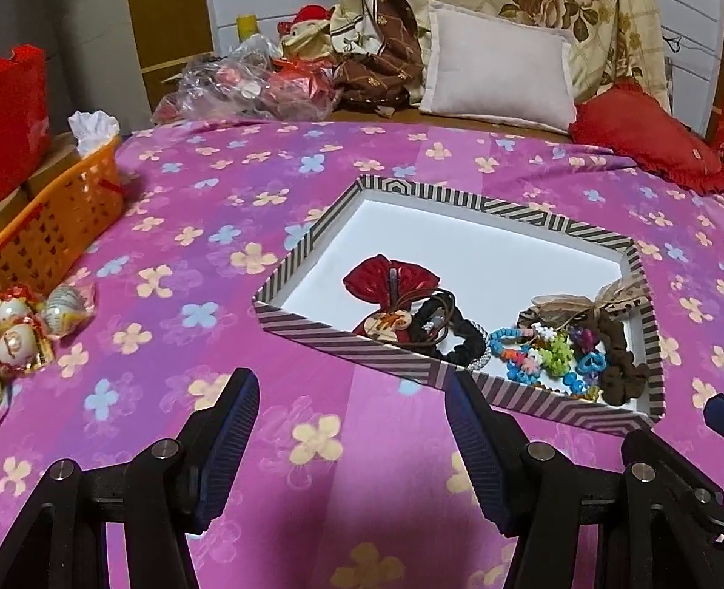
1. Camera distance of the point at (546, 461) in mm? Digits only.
72
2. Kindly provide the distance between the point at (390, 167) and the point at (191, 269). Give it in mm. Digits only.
322
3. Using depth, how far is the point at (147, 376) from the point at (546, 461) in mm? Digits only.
305
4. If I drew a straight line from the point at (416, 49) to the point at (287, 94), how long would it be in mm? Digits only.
363
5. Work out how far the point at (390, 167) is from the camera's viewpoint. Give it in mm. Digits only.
530
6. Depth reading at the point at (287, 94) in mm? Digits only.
776
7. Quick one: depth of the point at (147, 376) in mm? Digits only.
275
